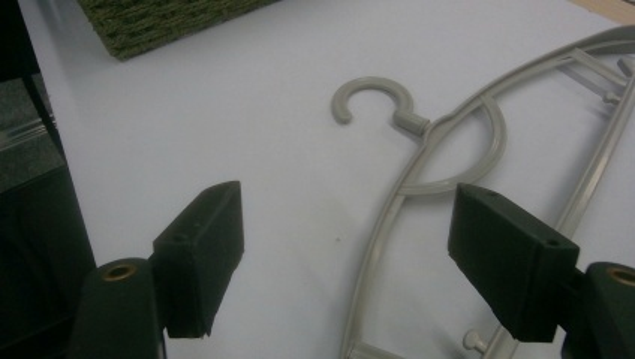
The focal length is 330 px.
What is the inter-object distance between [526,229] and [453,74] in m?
0.255

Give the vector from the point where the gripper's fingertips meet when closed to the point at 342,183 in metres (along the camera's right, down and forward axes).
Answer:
(0.009, -0.004, 0.117)

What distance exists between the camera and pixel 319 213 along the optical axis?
21.7cm

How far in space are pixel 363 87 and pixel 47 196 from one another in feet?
1.182

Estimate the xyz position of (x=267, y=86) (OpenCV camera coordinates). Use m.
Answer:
(-0.044, -0.083, 0.288)

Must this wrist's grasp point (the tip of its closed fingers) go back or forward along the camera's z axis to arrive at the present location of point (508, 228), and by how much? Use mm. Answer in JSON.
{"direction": "back", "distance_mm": 37}

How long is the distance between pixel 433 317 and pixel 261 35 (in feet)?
0.968

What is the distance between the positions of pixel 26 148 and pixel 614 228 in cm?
148.9

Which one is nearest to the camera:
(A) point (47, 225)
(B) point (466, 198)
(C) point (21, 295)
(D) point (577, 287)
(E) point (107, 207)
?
(D) point (577, 287)

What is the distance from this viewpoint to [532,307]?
0.070 meters

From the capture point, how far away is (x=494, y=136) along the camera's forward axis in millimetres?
241

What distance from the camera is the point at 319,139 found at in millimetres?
252

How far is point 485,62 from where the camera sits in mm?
299

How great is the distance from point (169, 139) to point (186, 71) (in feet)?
0.272

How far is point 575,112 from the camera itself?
0.856 feet

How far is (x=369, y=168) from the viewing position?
0.775 ft

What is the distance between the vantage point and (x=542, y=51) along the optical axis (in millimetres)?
306

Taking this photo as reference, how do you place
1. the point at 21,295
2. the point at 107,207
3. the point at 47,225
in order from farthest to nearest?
the point at 47,225 → the point at 21,295 → the point at 107,207

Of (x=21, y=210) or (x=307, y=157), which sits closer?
(x=307, y=157)

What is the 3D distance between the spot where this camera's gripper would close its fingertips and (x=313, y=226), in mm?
103

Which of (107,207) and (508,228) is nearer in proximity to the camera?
(508,228)

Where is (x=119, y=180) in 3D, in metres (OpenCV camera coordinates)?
(-0.144, 0.001, 0.236)

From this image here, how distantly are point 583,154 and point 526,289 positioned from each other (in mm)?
230

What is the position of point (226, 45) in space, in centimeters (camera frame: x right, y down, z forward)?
(-8.9, -13.3, 32.1)

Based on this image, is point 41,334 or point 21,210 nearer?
point 41,334

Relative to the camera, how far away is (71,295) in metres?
0.265

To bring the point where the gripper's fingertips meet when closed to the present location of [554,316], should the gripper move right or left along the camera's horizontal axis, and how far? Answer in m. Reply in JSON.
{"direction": "right", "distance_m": 0.043}
